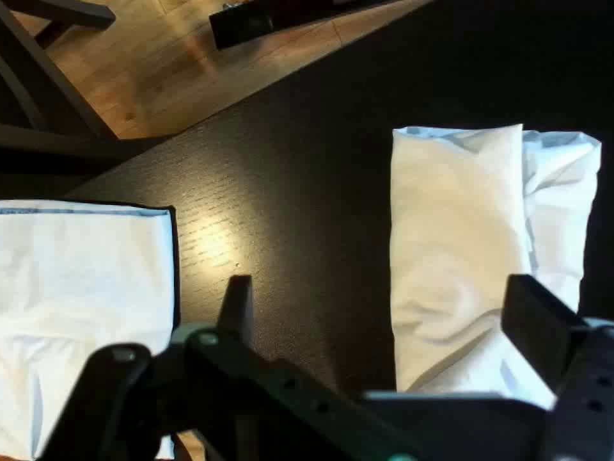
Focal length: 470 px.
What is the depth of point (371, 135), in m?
0.404
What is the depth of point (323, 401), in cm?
8.6
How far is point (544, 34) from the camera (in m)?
0.363
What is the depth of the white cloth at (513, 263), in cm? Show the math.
Actual size: about 15.8 cm
Opposite edges: (390, 249), (582, 272)
Size in pixels = sqrt((582 - 390)^2 + (272 - 249)^2) = 193 px
Distance from the camera = focal length * actual size / size in pixels = 470 * 15.8 / 193 = 38.5 cm
